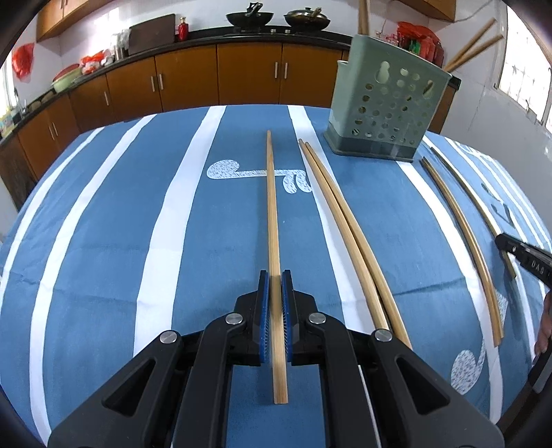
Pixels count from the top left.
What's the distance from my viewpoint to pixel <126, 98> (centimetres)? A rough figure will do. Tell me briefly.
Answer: The distance from the camera to pixel <126, 98> is 95 cm.
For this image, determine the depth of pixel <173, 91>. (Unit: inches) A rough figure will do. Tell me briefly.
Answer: The depth of pixel <173, 91> is 40 in.
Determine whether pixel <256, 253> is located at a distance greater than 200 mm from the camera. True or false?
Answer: false
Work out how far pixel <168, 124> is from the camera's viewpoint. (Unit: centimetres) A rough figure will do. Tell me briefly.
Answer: Looking through the camera, pixel <168, 124> is about 27 cm away.
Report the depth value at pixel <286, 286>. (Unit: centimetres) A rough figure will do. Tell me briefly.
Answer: The z-distance from the camera to pixel <286, 286> is 10 cm.
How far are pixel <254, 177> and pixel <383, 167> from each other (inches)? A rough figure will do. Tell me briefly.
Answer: The distance of pixel <254, 177> from pixel <383, 167> is about 6 in.
